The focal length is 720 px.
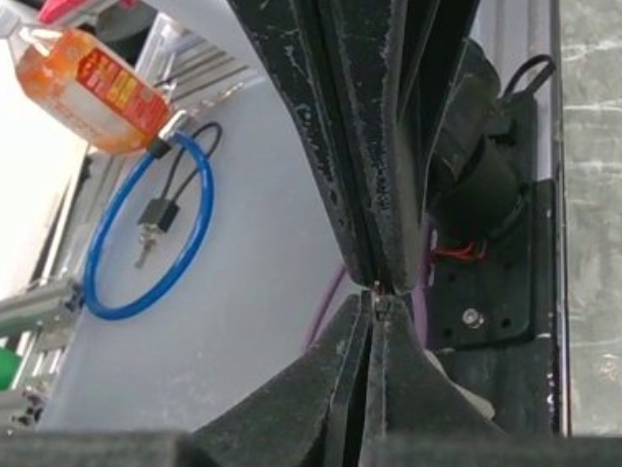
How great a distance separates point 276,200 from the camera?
64.5cm

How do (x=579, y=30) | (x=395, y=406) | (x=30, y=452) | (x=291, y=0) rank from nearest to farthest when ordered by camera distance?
(x=30, y=452)
(x=395, y=406)
(x=291, y=0)
(x=579, y=30)

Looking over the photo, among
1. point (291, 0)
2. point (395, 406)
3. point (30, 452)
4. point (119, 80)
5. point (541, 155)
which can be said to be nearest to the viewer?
point (30, 452)

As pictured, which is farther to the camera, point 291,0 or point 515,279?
point 515,279

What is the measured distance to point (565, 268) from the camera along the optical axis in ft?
1.39

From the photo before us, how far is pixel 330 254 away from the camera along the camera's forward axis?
560mm

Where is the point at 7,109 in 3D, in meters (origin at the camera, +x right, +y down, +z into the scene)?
(-1.114, -0.460, 2.805)

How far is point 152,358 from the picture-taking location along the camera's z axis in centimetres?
63.7

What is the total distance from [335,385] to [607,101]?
1.443ft

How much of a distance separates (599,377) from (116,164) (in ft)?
2.23

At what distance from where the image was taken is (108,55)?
2.674ft

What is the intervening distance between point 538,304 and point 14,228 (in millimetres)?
2592

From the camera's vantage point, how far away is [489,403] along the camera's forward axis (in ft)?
1.32

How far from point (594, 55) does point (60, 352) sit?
0.57 metres

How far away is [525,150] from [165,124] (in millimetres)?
488

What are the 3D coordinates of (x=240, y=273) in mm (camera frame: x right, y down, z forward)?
(-58, 34, 624)

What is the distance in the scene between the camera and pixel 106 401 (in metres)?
0.65

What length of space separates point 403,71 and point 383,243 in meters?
0.03

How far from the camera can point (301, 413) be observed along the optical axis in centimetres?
8.5

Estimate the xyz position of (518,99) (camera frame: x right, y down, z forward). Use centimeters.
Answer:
(15.3, -9.8, 51.0)

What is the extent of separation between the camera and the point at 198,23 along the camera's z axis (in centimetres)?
37.6

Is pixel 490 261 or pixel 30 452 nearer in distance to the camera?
pixel 30 452
